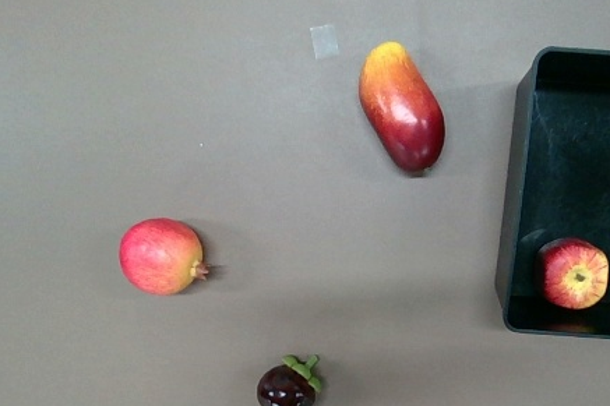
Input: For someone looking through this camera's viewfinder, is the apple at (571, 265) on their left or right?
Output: Right.
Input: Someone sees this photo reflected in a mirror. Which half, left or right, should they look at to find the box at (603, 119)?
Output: Left.
